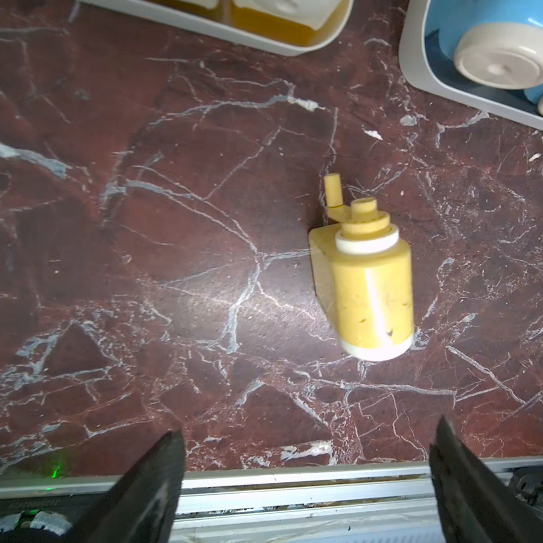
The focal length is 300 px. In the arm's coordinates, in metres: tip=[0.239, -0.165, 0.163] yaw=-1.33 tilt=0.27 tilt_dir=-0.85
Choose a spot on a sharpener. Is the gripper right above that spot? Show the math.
Sharpener: at (371, 287)
Spot straight below the gripper: (259, 272)
Error right in the picture: about 0.052 m
Error up in the picture: about 0.018 m (measured in the arm's xy plane; from this camera angle, the point appears below the landing spot)
Picture right, in the arm's axes = (cos(yaw), sin(yaw)) = (cos(-1.33), sin(-1.33)) = (0.238, -0.971)
Picture up, in the arm's axes = (-sin(yaw), cos(yaw)) = (0.971, 0.238)
Move = error right * picture right + error up * picture up = 0.052 * (0.238, -0.971) + 0.018 * (0.971, 0.238) = (0.030, -0.046) m
Target = tip + move = (0.239, -0.165) + (0.030, -0.046) = (0.269, -0.211) m
Distance to move = sqrt(0.030^2 + (-0.046)^2) = 0.055 m
Lined up (within 0.02 m)? 0.055 >= 0.02, so no
